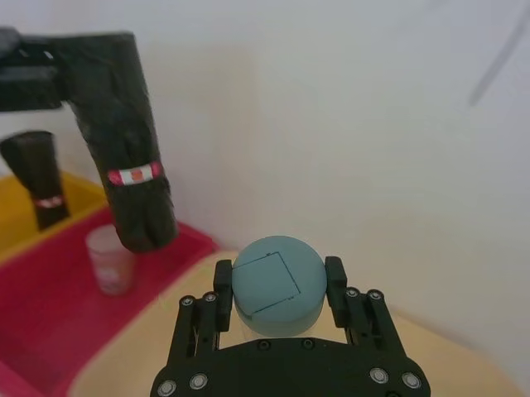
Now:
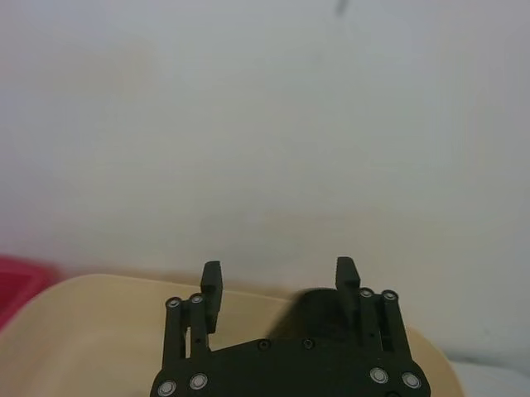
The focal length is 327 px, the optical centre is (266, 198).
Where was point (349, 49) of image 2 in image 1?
[476, 125]
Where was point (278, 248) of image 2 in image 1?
[390, 264]
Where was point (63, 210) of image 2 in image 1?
[240, 202]
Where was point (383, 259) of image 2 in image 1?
[481, 293]
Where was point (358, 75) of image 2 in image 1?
[480, 143]
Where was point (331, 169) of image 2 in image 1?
[448, 207]
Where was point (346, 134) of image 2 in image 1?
[464, 183]
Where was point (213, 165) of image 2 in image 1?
[357, 189]
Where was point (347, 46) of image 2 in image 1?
[475, 123]
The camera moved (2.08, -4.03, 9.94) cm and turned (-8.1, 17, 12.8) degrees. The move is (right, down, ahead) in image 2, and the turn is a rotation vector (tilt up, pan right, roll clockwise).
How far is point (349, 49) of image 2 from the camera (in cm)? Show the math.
Match in image 1: (476, 125)
Lens distortion: small
Without the rotation = (476, 125) rotated by (8.1, -17, -12.8) degrees = (341, 55)
Shift in x = 341 - 349 = -8 px, too small to triangulate
Depth by eye ≈ 16.5 cm
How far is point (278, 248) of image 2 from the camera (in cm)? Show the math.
Match in image 1: (390, 264)
Lens distortion: small
Without the rotation = (390, 264) rotated by (8.1, -17, -12.8) degrees = (293, 198)
Shift in y = 198 - 248 = -50 px
Pixels from centre = 198 - 198 = 0 px
Depth = (focal length · move down - pixels from centre · move ahead) / shift = (327 · (-4.03) - 0 · 9.94) / (-50) = (-1317.81 - 0) / (-50) = -1317.81 / (-50) = 26.4 cm
